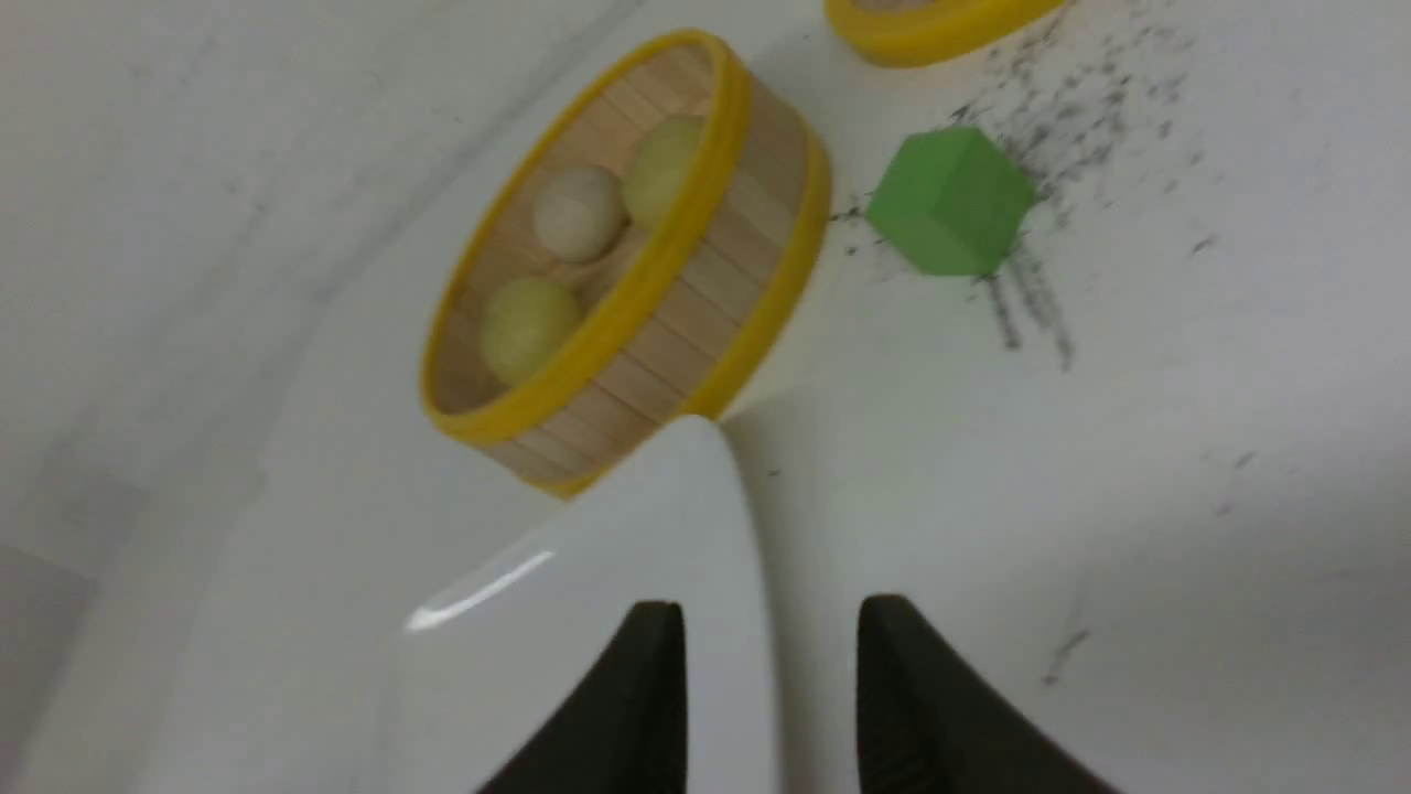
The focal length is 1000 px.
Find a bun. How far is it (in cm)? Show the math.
Pixel: (577, 213)
Edge pixels: (566, 171), (591, 261)
Apparent size = √((591 - 566)² + (261 - 171)²) = 93 px
True size ≈ 4.5 cm
Depth = focal length · true size / apparent size = 1000 · 4.5 / 93 = 48.4 cm
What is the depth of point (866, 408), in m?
0.339
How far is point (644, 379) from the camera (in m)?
0.389
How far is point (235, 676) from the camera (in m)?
0.718
